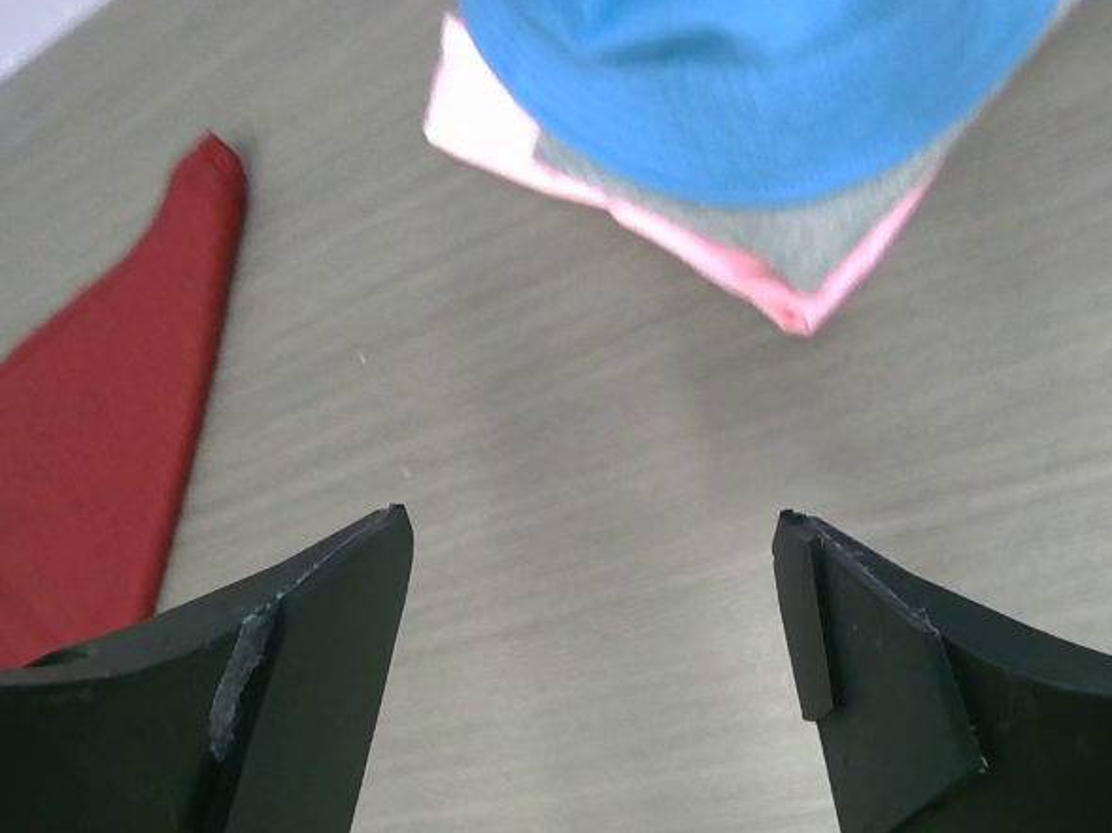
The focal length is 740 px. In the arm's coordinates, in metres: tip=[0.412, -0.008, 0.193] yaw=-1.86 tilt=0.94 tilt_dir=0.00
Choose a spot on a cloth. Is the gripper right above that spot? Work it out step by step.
Cloth: pixel (102, 390)
Spot straight below the gripper: (752, 487)
Offset right in the image ≈ -0.392 m
Offset up in the image ≈ 0.050 m
Image right, in the arm's axes = (cos(yaw), sin(yaw)) = (cos(-1.86), sin(-1.86)) = (-0.285, -0.958)
Image up, in the arm's axes = (-sin(yaw), cos(yaw)) = (0.958, -0.285)
Move = offset right × image right + offset up × image up = -0.392 × (-0.285, -0.958) + 0.050 × (0.958, -0.285) = (0.160, 0.361) m
New position = tip + move = (0.412, -0.008) + (0.160, 0.361) = (0.572, 0.353) m
Distance to move = √(0.160² + 0.361²) = 0.395 m
Lined up (within 0.02 m)? 0.395 ≥ 0.02, so no
